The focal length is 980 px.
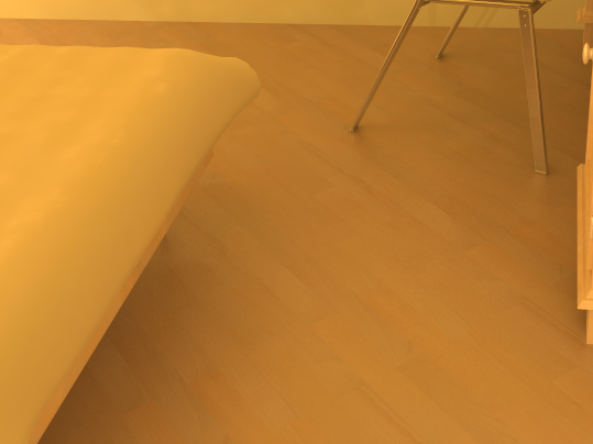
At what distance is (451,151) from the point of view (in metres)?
2.41

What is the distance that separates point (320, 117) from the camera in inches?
103

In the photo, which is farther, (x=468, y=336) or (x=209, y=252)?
(x=209, y=252)

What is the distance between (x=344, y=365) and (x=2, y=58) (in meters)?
0.95

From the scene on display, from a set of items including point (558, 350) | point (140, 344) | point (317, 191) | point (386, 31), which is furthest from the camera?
point (386, 31)

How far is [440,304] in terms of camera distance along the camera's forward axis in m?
1.92

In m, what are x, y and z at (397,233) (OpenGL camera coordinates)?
(0.22, -0.03, -2.14)

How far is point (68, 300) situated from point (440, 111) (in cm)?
141

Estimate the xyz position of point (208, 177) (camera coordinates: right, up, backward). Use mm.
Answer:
(-215, 110, -2416)

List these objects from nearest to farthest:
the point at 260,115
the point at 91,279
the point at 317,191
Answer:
the point at 91,279
the point at 317,191
the point at 260,115

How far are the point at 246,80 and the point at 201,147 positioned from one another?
0.81 feet

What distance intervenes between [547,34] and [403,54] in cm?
46

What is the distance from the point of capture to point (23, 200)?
1.57 meters

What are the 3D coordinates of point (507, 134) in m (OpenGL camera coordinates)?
(0.54, 0.22, -2.45)

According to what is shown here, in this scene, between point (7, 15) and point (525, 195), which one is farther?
point (7, 15)

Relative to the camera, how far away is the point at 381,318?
1.90m

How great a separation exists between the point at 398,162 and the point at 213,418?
3.00ft

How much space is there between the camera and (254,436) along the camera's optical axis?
5.51 ft

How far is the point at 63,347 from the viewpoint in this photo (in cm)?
143

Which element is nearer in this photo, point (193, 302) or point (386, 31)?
point (193, 302)

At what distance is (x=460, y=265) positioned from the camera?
202cm

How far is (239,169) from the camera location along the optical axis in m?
2.43

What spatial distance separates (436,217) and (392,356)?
47cm
